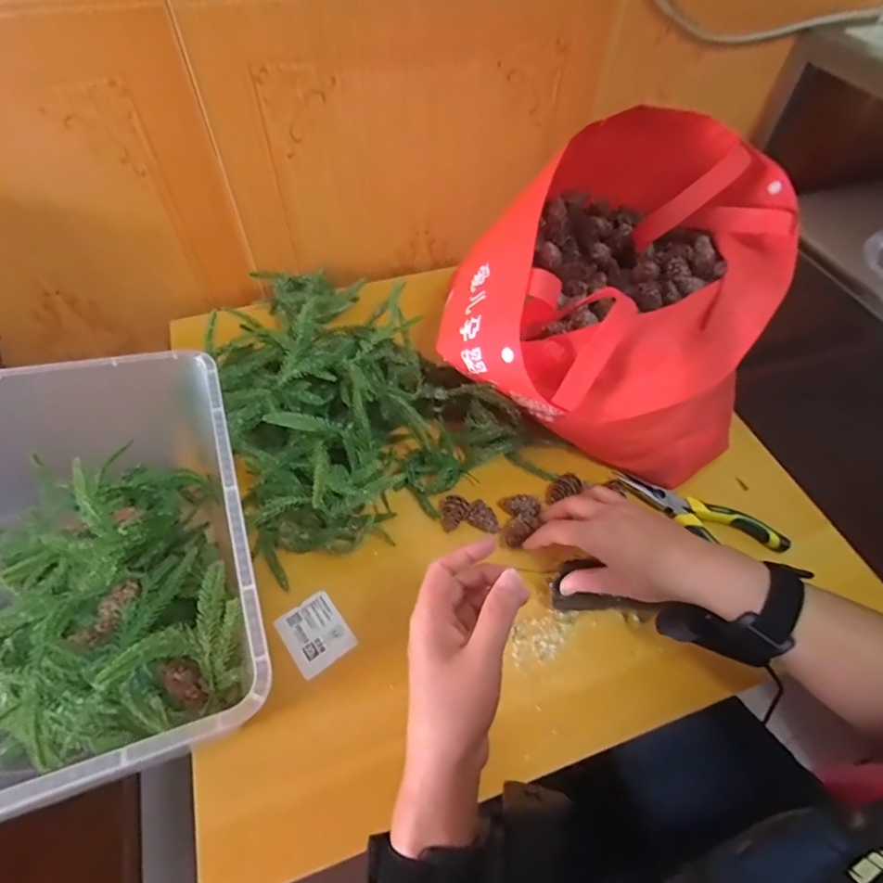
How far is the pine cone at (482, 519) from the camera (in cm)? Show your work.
Edges: (482, 500), (482, 531)
Physical size ≈ 2.9 cm
Size in pixels = 531 - 500 = 31 px
Focal length ≈ 520 px
Distance = focal length * physical size / size in pixels = 520 * 2.9 / 31 = 48.6 cm
